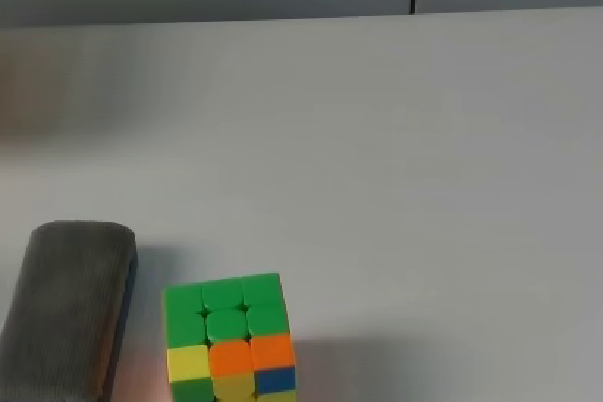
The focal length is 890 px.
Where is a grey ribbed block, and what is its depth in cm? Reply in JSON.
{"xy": [53, 364], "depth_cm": 41.4}
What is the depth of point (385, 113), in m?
0.578
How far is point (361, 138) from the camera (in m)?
0.562
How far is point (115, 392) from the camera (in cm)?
43.5
